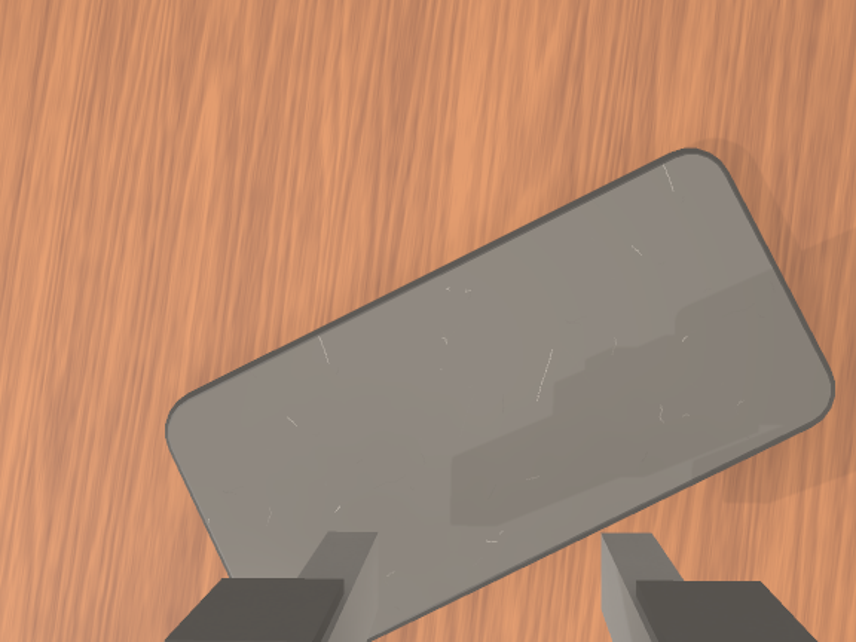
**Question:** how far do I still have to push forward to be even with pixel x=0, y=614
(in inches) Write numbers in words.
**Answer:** One inch

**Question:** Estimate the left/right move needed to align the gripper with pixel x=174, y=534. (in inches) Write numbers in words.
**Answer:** Three inches to the left

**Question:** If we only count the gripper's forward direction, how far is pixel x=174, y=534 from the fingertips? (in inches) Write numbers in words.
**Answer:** One inch

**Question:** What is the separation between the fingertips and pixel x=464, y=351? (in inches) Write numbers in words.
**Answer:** Two inches

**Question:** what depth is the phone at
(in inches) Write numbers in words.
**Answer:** Six inches

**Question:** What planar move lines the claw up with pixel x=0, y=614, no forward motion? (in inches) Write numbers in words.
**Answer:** Five inches to the left; one inch down

